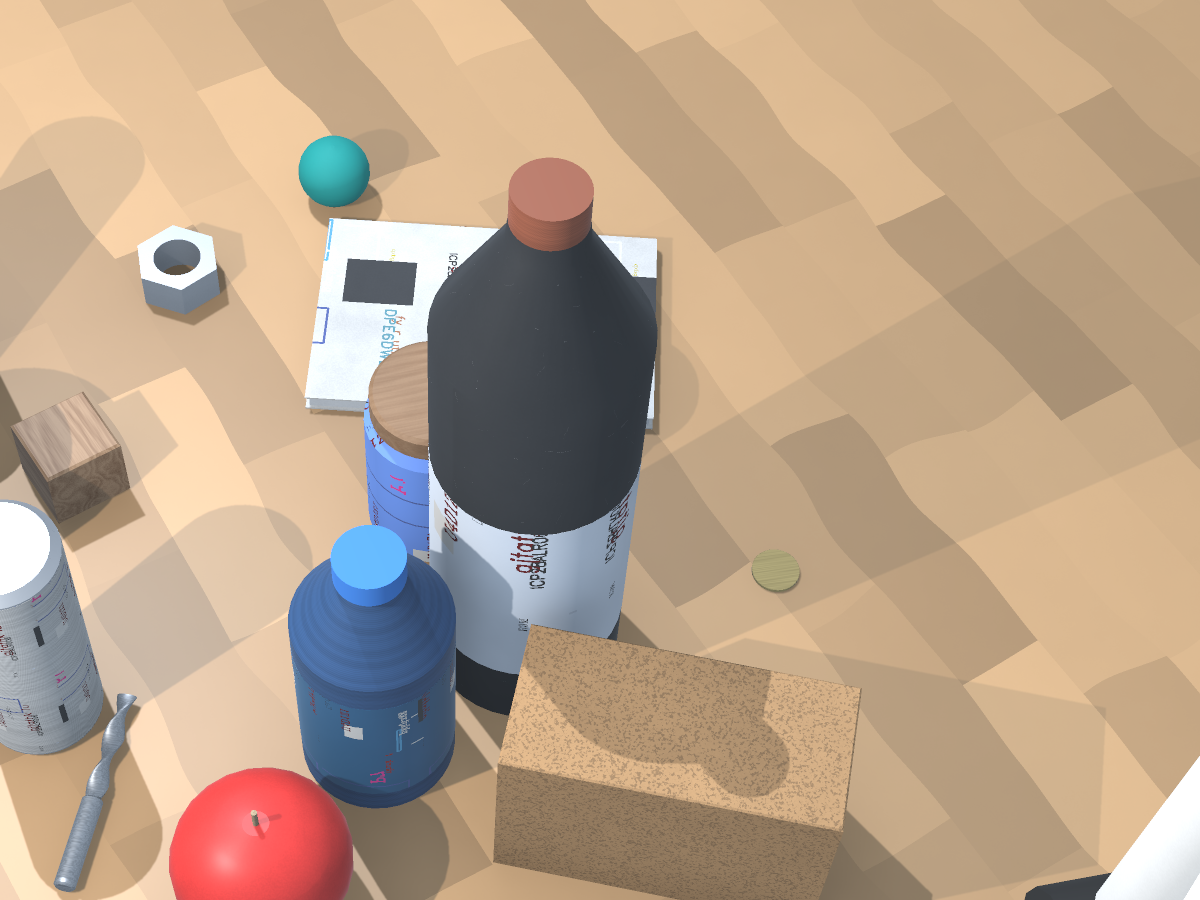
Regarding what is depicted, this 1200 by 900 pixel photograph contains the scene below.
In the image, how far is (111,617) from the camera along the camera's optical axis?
0.97 metres

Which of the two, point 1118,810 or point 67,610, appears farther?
point 1118,810

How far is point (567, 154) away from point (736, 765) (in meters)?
0.44

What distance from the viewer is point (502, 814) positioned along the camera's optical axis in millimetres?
872

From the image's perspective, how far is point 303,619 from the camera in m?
0.84

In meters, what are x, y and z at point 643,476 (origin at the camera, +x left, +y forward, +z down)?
(-0.022, 1.037, 0.013)

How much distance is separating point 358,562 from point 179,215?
14.57 inches

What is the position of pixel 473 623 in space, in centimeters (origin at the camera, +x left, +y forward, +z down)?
(5.5, 90.0, 7.5)

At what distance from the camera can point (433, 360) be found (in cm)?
78.1

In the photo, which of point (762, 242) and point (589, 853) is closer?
point (589, 853)

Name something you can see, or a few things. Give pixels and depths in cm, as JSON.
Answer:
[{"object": "coin", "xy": [775, 570], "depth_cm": 100.8}, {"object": "ball", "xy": [334, 171], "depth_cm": 109.7}]

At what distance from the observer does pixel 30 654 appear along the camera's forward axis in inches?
33.75

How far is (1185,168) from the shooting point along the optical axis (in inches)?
46.57

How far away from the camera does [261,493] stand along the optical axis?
1018 mm

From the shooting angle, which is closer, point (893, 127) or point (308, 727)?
point (308, 727)

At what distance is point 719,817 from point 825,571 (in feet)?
0.68

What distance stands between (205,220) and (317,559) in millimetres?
225

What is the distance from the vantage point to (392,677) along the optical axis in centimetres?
83.6
